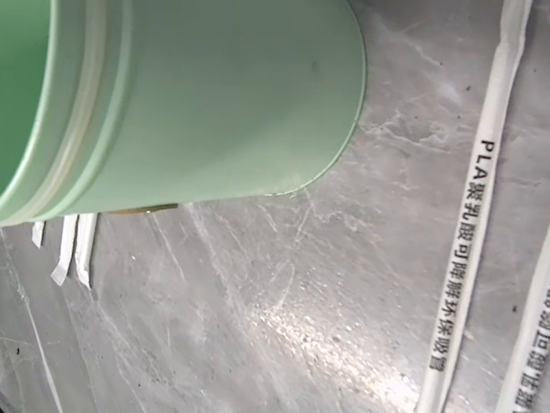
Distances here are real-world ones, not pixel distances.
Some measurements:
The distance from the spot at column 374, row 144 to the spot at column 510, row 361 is 10 cm.
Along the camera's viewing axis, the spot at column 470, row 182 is 21 cm out.
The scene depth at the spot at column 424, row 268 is 22 cm.
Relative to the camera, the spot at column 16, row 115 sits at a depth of 19 cm.
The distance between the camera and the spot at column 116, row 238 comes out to 33 cm.
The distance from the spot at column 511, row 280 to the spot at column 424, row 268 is 3 cm.
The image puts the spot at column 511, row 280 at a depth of 21 cm.
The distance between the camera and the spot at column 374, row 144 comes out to 23 cm.
